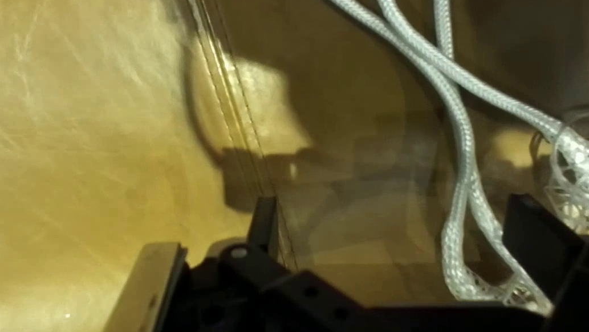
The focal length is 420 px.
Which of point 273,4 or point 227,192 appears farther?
point 227,192

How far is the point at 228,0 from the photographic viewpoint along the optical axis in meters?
0.178

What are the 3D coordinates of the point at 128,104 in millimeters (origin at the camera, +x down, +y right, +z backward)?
(-28, -76, -195)

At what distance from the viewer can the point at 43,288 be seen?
22.1 cm

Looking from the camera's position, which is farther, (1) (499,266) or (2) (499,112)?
(1) (499,266)

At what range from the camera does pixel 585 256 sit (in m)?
0.103

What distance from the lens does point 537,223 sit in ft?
0.428

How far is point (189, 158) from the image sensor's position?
0.659 feet

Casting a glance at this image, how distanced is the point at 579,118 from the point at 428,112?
0.065m

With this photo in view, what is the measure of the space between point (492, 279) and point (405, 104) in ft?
0.325

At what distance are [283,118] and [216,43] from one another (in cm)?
4.3

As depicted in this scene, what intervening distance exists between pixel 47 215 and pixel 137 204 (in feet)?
0.146

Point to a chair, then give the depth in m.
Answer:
[68,133], 0.200 m

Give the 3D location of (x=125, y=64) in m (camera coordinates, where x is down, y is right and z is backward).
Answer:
(-0.045, -0.075, -0.190)

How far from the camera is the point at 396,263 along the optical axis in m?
0.206

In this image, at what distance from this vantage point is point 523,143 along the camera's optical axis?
18.3 centimetres

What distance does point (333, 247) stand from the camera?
0.681 feet
